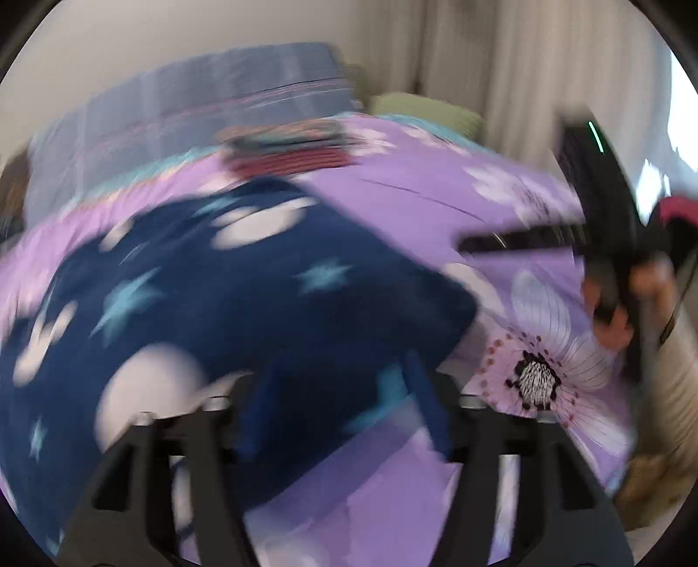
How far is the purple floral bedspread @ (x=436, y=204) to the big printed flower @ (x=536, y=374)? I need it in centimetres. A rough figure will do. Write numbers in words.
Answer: twenty-three centimetres
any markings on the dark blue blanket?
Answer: Light blue stars and pale shapes
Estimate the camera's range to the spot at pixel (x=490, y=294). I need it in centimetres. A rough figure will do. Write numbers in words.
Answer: twenty-two centimetres
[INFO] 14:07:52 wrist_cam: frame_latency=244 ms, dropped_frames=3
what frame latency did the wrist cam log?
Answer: 244 ms
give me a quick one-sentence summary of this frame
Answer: A wrist or gripper camera looks over a bed with a dark blue blanket on a purple floral cover, while someone at the right holds a black gripper-like device.
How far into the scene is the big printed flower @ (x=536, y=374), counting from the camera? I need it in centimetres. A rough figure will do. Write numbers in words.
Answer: seventeen centimetres
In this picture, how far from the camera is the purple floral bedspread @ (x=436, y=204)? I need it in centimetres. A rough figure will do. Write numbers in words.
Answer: thirty-two centimetres
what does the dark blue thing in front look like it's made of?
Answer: Soft fabric, maybe fleece
